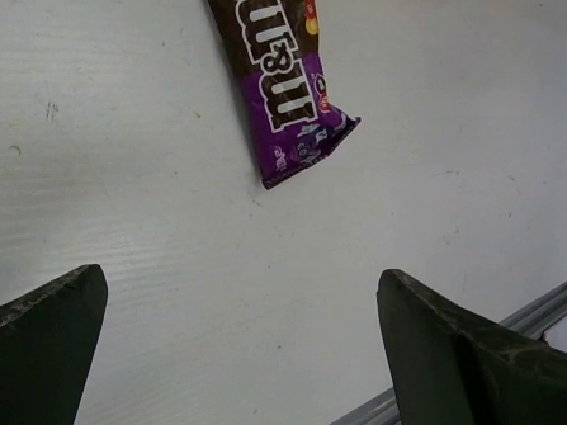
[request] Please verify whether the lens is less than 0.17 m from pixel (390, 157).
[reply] no
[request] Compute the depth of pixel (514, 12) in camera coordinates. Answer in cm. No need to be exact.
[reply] 44
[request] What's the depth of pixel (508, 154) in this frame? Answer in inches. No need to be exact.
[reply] 18
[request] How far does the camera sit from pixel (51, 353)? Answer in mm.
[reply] 110
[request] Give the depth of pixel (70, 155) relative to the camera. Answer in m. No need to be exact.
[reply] 0.19
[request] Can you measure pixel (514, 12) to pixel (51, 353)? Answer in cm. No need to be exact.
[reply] 46
